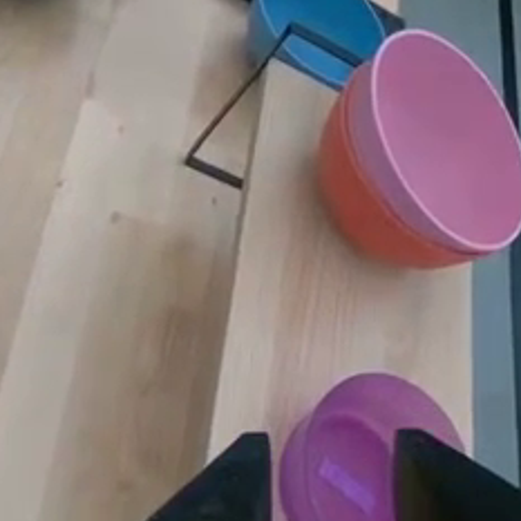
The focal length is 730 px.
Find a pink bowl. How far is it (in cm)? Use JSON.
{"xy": [430, 126], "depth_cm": 51.2}
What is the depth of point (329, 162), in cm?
46.2
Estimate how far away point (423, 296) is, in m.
0.525
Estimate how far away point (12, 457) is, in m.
0.491
